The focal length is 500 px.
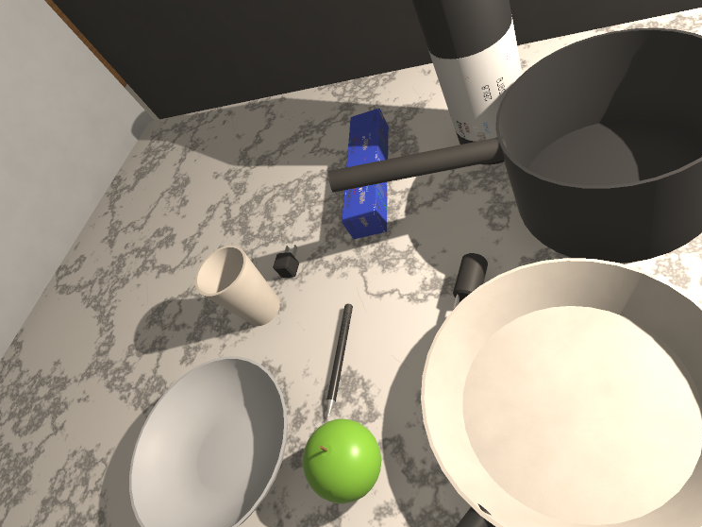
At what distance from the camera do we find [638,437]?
0.394 m

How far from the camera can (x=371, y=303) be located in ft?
1.883

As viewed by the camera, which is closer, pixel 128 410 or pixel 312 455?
pixel 312 455

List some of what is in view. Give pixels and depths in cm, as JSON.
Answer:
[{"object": "plug", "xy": [286, 263], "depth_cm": 62.8}, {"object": "bowl", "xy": [208, 451], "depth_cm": 54.8}, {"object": "charger", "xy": [469, 276], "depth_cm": 50.8}, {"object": "box", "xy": [371, 198], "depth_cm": 61.3}]

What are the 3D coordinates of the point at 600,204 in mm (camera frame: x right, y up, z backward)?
(207, 49, -417)

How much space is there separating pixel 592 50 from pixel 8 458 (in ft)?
2.842

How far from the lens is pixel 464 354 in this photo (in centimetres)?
47.9

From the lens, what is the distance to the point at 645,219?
0.424m

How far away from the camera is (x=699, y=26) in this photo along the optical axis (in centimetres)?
60.1

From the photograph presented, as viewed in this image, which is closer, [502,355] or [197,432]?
[502,355]

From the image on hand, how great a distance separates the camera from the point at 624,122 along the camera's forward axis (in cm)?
56.4

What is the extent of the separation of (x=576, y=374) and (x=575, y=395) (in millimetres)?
19

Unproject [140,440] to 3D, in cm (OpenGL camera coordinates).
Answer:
(-22.8, -19.2, -54.6)

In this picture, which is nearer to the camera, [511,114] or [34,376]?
[511,114]

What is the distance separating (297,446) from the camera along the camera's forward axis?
1.684ft

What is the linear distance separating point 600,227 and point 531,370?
141mm

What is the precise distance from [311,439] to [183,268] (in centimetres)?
40.0

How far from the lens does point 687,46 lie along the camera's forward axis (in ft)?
1.509
